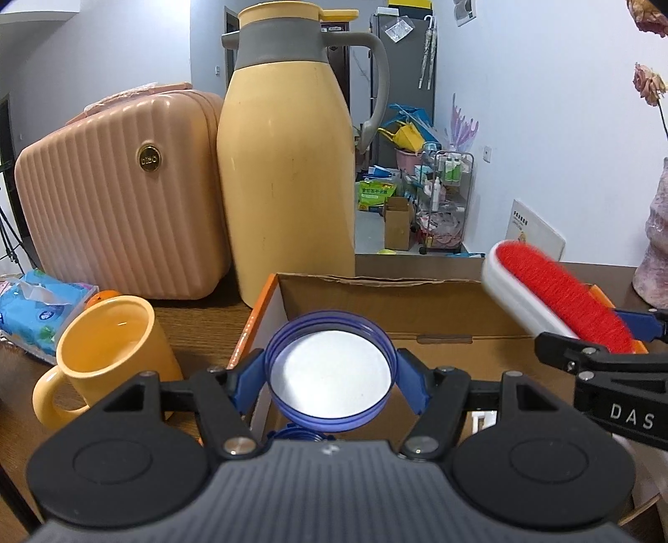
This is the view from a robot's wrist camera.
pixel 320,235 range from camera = 0.302 m
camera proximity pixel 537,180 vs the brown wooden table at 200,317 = The brown wooden table at 200,317
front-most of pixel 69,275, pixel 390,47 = Pixel 69,275
